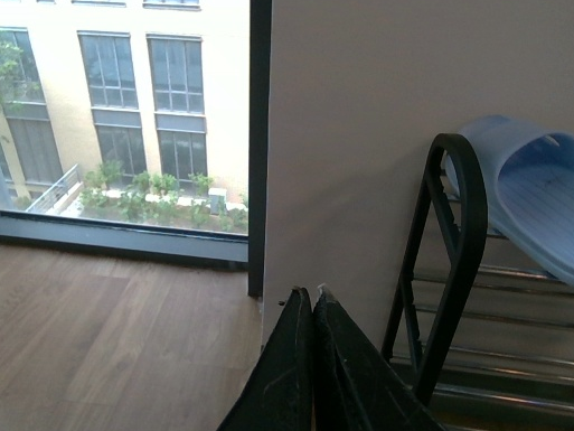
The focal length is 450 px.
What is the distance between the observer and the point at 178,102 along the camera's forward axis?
98.6 cm

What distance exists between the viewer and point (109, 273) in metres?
1.024

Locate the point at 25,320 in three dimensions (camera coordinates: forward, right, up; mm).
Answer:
(900, -542, -218)

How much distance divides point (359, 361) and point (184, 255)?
1056mm

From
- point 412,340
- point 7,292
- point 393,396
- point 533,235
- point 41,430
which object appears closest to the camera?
point 393,396

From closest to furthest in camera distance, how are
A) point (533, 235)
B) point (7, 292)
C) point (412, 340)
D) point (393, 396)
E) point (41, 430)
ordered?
point (393, 396)
point (533, 235)
point (412, 340)
point (41, 430)
point (7, 292)

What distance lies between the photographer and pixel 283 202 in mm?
578

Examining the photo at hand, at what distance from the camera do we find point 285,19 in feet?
1.493

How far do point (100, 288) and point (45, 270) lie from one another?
0.160m

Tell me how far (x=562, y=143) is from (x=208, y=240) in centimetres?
88.5

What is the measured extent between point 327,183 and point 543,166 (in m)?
0.231

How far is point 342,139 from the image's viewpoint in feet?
1.720

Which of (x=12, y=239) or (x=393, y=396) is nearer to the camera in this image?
(x=393, y=396)

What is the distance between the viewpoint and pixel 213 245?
3.718 feet

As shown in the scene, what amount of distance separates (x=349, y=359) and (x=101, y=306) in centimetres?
97.0

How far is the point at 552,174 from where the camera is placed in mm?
422

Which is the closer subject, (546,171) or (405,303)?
(546,171)

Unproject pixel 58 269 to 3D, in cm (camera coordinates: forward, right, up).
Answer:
(102.9, -53.8, -12.7)

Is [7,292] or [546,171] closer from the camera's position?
[546,171]

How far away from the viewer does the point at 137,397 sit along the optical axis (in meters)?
0.777

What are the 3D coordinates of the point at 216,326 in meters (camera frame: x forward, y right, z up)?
(0.903, -0.143, -0.224)

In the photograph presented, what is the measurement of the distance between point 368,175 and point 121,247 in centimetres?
77.6

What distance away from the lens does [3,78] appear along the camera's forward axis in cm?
100.5
